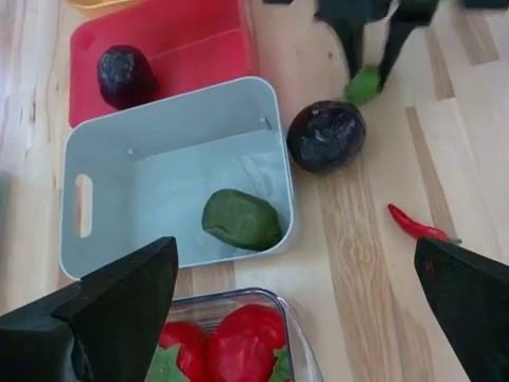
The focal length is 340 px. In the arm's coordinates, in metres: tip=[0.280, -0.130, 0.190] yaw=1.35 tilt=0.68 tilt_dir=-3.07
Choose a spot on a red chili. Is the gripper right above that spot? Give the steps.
Red chili: at (416, 224)
Spot straight below the gripper: (331, 284)
Error right in the image ≈ 0.071 m
Error up in the image ≈ 0.046 m
Image right, in the arm's axes = (cos(yaw), sin(yaw)) = (cos(1.35), sin(1.35)) = (0.219, 0.976)
Image up, in the arm's axes = (-sin(yaw), cos(yaw)) = (-0.976, 0.219)
Move = error right × image right + error up × image up = 0.071 × (0.219, 0.976) + 0.046 × (-0.976, 0.219) = (-0.029, 0.079) m
Target = tip + move = (0.280, -0.130) + (-0.029, 0.079) = (0.251, -0.051) m
Distance to move = √((-0.029)² + 0.079²) = 0.084 m
Lined up (within 0.02 m)? 0.084 ≥ 0.02, so no
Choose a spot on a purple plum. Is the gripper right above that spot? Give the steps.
Purple plum: at (326, 135)
Spot straight below the gripper: (331, 284)
Error right in the image ≈ 0.005 m
Error up in the image ≈ 0.110 m
Image right, in the arm's axes = (cos(yaw), sin(yaw)) = (cos(1.35), sin(1.35)) = (0.219, 0.976)
Image up, in the arm's axes = (-sin(yaw), cos(yaw)) = (-0.976, 0.219)
Move = error right × image right + error up × image up = 0.005 × (0.219, 0.976) + 0.110 × (-0.976, 0.219) = (-0.106, 0.029) m
Target = tip + move = (0.280, -0.130) + (-0.106, 0.029) = (0.174, -0.101) m
Distance to move = √((-0.106)² + 0.029²) = 0.110 m
Lined up (within 0.02 m)? 0.110 ≥ 0.02, so no
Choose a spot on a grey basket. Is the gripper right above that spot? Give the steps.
Grey basket: at (177, 169)
Spot straight below the gripper: (331, 284)
Error right in the image ≈ -0.151 m
Error up in the image ≈ 0.117 m
Image right, in the arm's axes = (cos(yaw), sin(yaw)) = (cos(1.35), sin(1.35)) = (0.219, 0.976)
Image up, in the arm's axes = (-sin(yaw), cos(yaw)) = (-0.976, 0.219)
Move = error right × image right + error up × image up = -0.151 × (0.219, 0.976) + 0.117 × (-0.976, 0.219) = (-0.147, -0.122) m
Target = tip + move = (0.280, -0.130) + (-0.147, -0.122) = (0.133, -0.252) m
Distance to move = √((-0.147)² + (-0.122)²) = 0.191 m
Lined up (within 0.02 m)? 0.191 ≥ 0.02, so no
